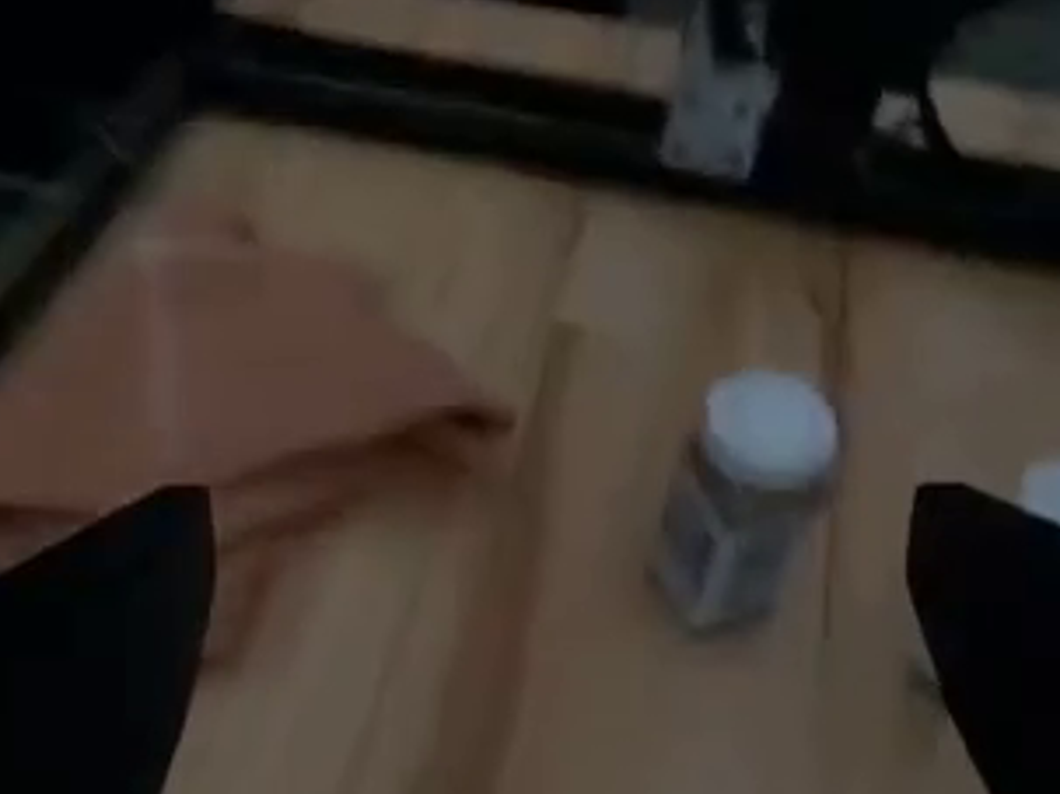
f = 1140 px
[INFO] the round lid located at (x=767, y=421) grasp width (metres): 0.044
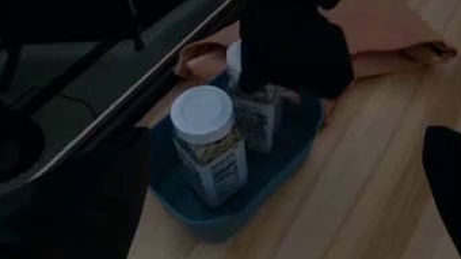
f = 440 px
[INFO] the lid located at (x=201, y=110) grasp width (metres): 0.043
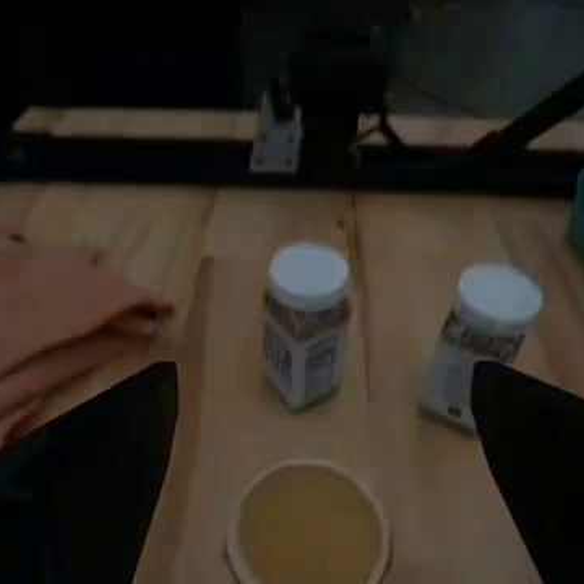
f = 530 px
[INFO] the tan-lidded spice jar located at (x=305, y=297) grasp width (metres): 0.049
